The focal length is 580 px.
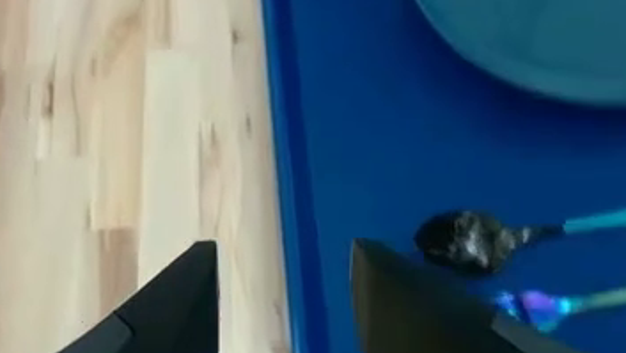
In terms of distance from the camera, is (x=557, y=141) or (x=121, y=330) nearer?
(x=121, y=330)

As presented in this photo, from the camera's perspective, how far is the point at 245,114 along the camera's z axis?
0.423 m

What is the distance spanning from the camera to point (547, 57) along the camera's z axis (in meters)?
0.412

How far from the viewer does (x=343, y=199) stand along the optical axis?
39.5 centimetres

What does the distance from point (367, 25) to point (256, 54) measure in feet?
0.284

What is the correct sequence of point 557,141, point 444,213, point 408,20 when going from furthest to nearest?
point 408,20 > point 557,141 > point 444,213

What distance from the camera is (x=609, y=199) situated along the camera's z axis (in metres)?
0.385

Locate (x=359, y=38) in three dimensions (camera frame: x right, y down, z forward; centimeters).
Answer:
(3.3, -10.4, 43.8)

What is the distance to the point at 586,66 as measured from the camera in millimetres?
408

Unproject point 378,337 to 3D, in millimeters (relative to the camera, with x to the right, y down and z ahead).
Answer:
(10, 26, 94)

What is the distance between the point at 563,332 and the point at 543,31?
203 mm

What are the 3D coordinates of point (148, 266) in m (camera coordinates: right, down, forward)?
(-0.115, 0.063, 0.387)

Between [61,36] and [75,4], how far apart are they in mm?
32

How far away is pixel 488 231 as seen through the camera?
0.363 meters

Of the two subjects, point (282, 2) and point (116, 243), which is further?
point (282, 2)

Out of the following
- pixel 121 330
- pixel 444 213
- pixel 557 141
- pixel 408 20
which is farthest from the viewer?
pixel 408 20

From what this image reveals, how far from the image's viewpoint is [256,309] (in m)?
0.374

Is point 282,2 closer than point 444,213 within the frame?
No

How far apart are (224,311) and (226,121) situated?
13.8cm

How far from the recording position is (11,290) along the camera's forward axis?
0.386 m

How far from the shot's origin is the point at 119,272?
0.387m

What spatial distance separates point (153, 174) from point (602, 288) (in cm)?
29.7

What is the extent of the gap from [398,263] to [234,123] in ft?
1.104
